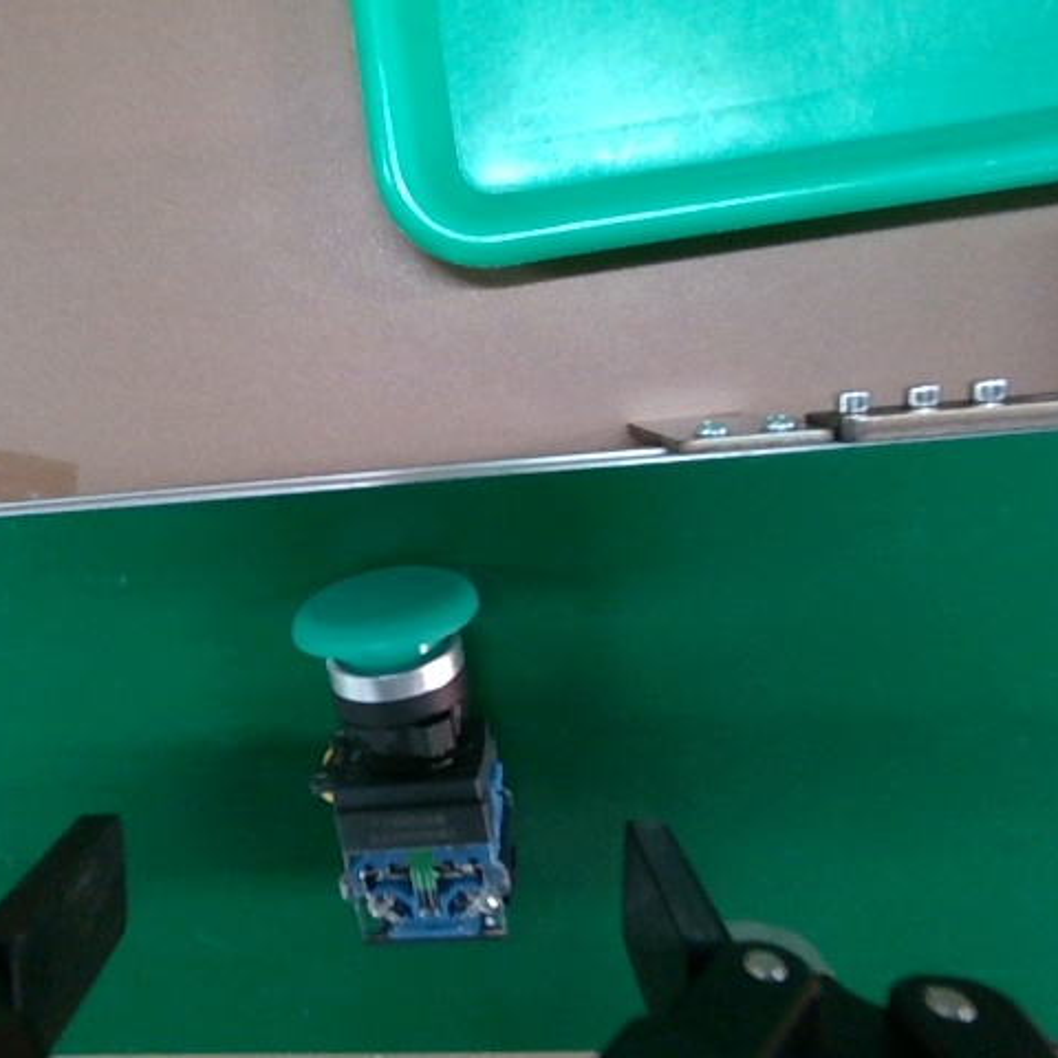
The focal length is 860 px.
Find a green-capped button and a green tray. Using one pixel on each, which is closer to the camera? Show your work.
Green-capped button: at (384, 618), depth: about 17.7 cm
Green tray: at (543, 126), depth: about 23.7 cm
Depths: 17.7 < 23.7
Closer to the camera: green-capped button
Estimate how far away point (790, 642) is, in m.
0.190
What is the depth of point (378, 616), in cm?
17.8
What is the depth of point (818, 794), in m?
0.197
